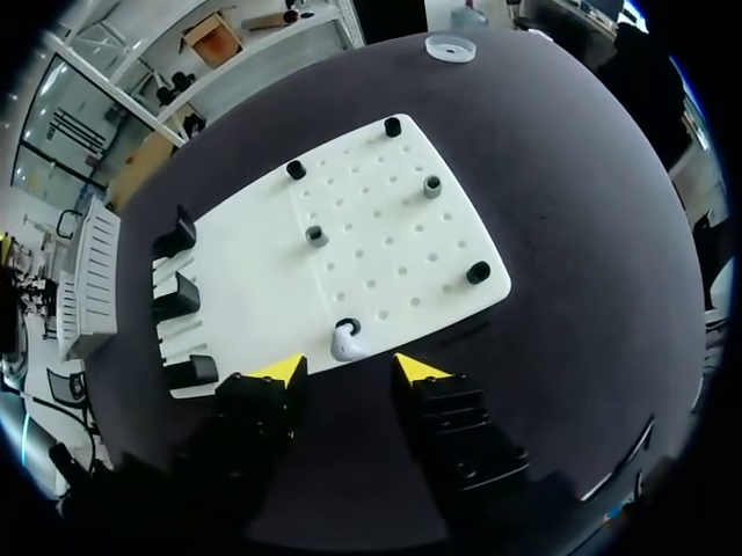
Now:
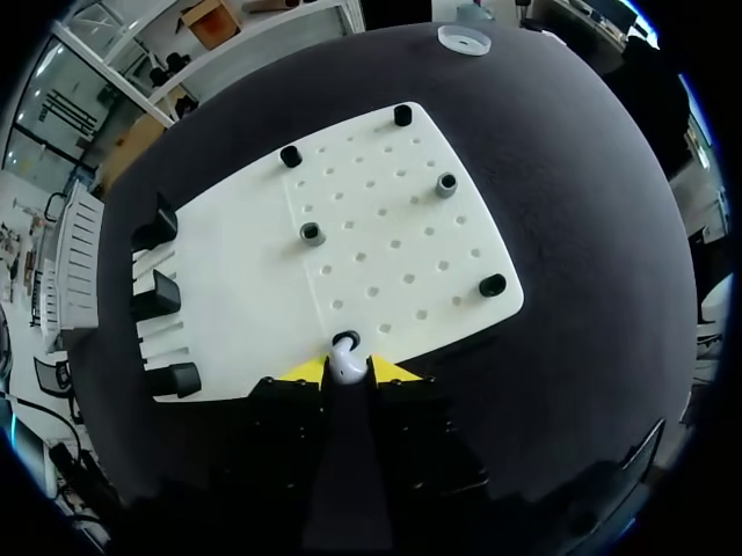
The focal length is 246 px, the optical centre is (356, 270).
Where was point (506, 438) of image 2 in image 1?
[505, 421]
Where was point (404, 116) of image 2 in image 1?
[393, 128]
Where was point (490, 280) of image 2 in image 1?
[475, 268]
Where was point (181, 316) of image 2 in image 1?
[200, 316]
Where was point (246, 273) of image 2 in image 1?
[259, 274]
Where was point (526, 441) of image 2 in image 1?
[527, 425]
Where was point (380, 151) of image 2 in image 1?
[374, 160]
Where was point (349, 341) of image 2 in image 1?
[350, 326]
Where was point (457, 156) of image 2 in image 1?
[443, 160]
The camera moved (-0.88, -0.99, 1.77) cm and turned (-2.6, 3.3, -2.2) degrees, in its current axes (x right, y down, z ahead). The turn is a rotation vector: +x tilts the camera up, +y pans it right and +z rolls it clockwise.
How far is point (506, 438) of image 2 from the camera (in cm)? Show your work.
Same point in image 1: (505, 421)
Lens distortion: too large to triangulate
Estimated depth ≈ 10.3 cm
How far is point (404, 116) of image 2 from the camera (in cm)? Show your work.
Same point in image 1: (393, 128)
Lens distortion: too large to triangulate
Estimated depth ≈ 14.1 cm
